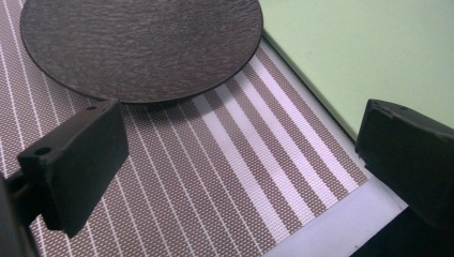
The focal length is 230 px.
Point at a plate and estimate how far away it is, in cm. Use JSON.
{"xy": [142, 45], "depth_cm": 20.8}
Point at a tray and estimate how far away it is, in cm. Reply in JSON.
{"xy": [364, 48], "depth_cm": 24.8}
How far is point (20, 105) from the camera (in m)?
0.175
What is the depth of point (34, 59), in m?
0.172
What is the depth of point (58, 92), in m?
0.184
